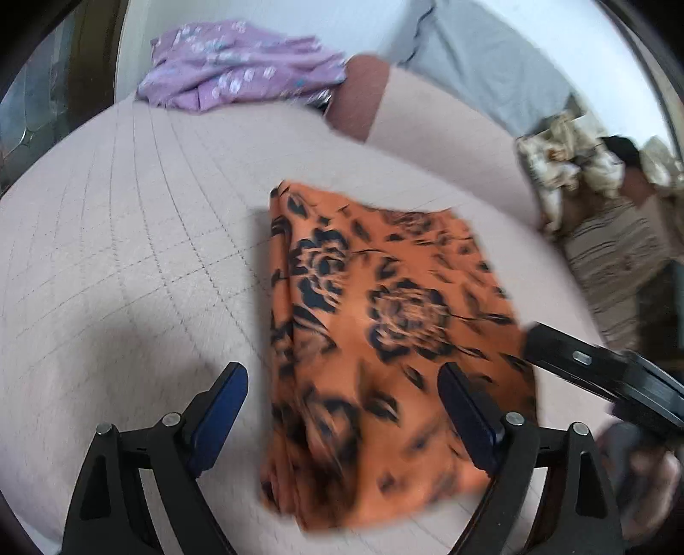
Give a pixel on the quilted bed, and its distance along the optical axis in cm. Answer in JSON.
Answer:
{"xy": [128, 256], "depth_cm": 16.3}

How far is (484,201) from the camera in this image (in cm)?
58.4

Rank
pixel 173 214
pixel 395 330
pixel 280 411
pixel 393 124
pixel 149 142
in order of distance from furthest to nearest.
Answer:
pixel 393 124
pixel 149 142
pixel 173 214
pixel 395 330
pixel 280 411

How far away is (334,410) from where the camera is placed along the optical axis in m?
0.112

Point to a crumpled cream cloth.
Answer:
(564, 170)

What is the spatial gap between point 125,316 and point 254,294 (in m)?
0.101

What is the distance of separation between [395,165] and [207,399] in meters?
0.497

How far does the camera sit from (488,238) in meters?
0.431

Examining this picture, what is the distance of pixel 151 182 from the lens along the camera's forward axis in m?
0.219

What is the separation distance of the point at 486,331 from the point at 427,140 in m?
0.503

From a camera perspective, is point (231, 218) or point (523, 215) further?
point (523, 215)

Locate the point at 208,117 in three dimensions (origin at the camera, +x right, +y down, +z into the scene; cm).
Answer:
(-23.1, -30.7, 34.5)

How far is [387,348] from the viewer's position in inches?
6.06

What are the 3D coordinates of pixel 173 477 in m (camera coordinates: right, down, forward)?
(-0.041, 0.046, 0.043)

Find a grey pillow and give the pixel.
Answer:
(483, 64)

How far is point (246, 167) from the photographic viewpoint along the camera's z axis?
0.289m

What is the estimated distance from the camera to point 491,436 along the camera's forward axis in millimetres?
62

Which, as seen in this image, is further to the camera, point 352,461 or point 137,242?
point 137,242

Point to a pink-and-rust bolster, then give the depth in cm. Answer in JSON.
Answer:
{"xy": [359, 98], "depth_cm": 45.7}

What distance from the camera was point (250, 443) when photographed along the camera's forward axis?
5.08 inches

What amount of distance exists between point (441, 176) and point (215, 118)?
1.664 feet

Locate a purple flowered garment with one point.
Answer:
(239, 64)
